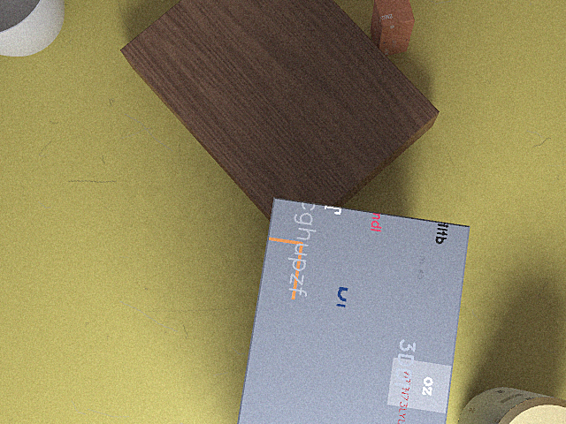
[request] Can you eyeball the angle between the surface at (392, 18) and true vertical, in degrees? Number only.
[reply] 89
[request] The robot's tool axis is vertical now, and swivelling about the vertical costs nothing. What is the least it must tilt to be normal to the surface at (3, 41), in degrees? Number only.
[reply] 88
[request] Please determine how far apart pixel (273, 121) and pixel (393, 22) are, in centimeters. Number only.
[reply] 10.6
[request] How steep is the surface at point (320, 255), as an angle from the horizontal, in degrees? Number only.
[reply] 0
